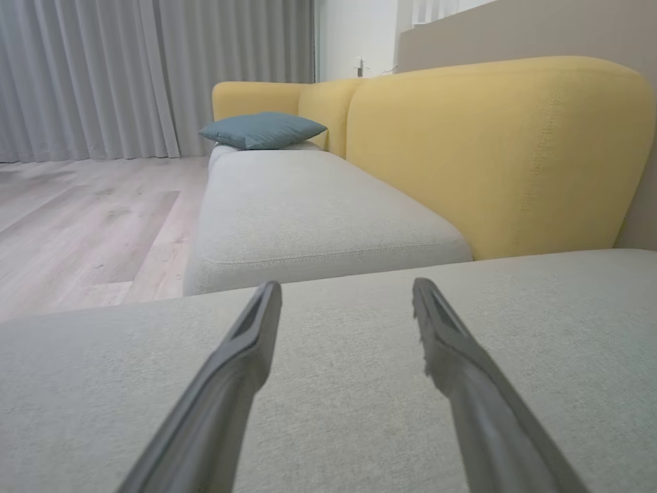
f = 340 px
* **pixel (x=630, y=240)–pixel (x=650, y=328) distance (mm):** 504
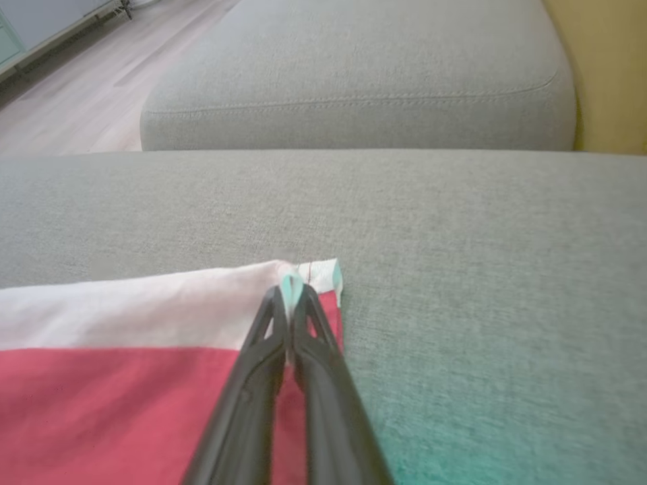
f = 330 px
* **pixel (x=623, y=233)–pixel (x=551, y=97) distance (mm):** 256
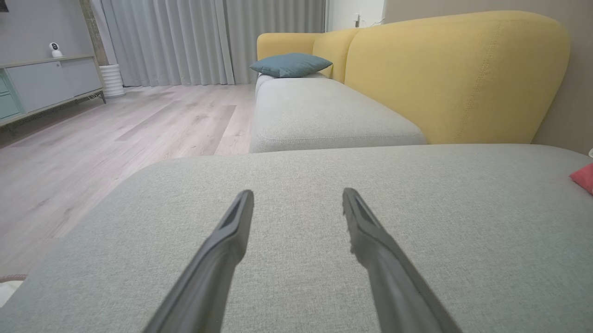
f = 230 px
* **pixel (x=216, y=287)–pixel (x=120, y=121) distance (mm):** 2368
